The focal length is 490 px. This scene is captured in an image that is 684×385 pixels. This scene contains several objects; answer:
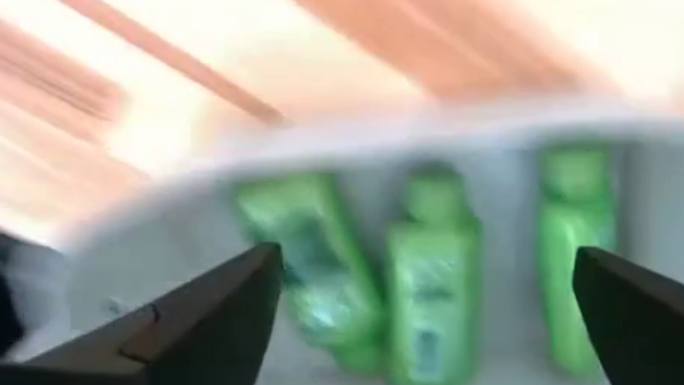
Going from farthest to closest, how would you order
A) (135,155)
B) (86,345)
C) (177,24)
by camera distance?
1. (135,155)
2. (177,24)
3. (86,345)

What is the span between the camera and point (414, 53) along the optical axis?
0.578 feet

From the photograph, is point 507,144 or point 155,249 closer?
point 507,144

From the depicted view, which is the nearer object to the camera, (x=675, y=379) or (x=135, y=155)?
(x=675, y=379)

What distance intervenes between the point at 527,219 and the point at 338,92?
9.6 centimetres

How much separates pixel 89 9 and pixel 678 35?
0.211 metres

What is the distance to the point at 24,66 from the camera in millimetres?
182

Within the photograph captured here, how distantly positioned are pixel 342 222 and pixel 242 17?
8.2cm

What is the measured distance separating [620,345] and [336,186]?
12.5cm

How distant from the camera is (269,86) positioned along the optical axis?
18.4 cm

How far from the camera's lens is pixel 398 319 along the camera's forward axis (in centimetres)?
18.9

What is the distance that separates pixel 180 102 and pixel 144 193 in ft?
0.141

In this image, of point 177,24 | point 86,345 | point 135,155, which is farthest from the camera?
point 135,155

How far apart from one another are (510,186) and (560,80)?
0.151ft

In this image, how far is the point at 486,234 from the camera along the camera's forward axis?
20.6 centimetres

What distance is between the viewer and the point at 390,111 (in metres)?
0.187

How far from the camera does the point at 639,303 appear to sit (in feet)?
0.261

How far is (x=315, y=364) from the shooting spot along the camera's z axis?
0.224 m

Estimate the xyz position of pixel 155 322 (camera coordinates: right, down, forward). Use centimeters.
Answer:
(-2.6, 1.8, 7.1)

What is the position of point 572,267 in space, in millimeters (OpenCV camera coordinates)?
(86, 28, 176)

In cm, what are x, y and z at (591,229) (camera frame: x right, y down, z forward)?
(9.2, 1.4, 17.2)

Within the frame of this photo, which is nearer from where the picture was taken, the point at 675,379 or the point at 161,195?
the point at 675,379

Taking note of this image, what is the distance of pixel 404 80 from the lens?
0.594ft
